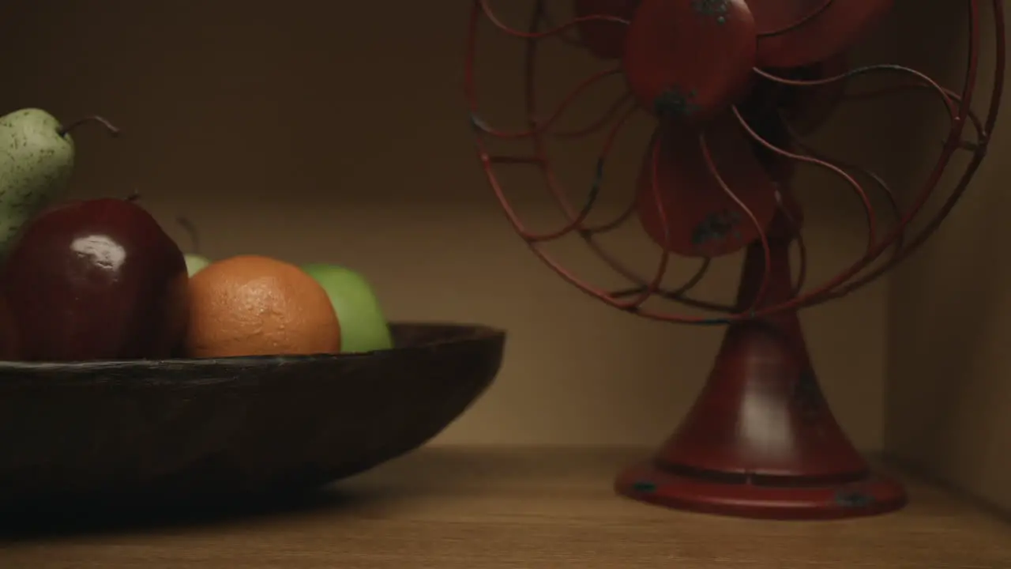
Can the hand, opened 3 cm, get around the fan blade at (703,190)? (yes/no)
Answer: no
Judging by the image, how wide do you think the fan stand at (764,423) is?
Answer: 14.2 cm
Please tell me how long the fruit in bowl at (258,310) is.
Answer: 7.3 cm
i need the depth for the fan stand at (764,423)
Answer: 82.7 cm
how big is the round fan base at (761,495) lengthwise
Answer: 14.6 cm
